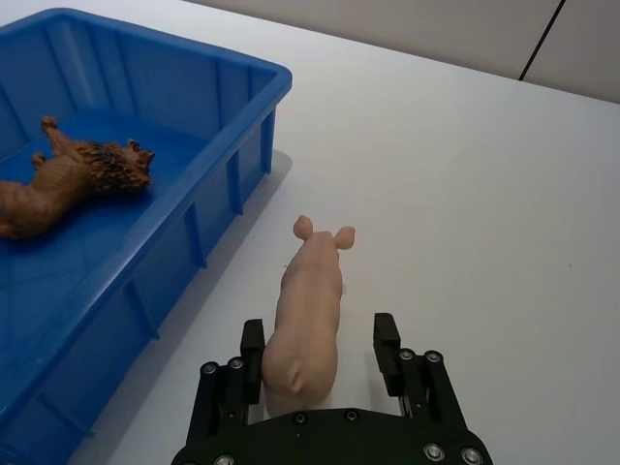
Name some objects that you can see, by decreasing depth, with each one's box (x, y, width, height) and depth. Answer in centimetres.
- brown toy lion: [0, 117, 154, 122]; 21.8 cm
- pink toy pig: [263, 216, 92, 193]; 13.2 cm
- blue plastic bin: [0, 10, 292, 454]; 12.1 cm

